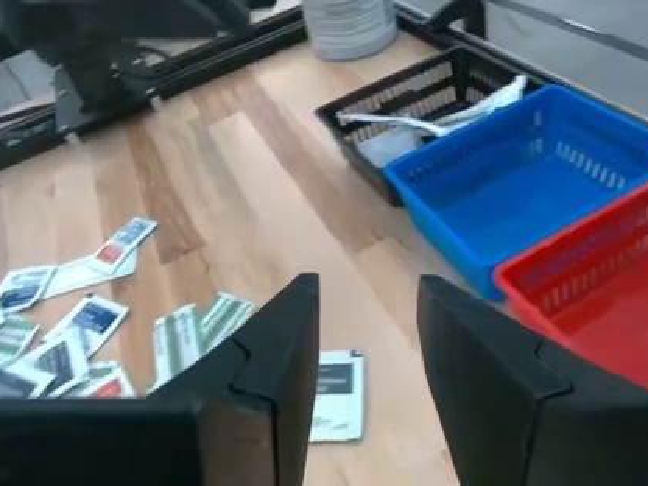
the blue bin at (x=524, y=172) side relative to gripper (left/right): right
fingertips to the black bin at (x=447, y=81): 393 mm
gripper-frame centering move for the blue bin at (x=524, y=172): right 145 mm, down 57 mm
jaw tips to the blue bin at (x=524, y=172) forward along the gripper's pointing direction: 278 mm
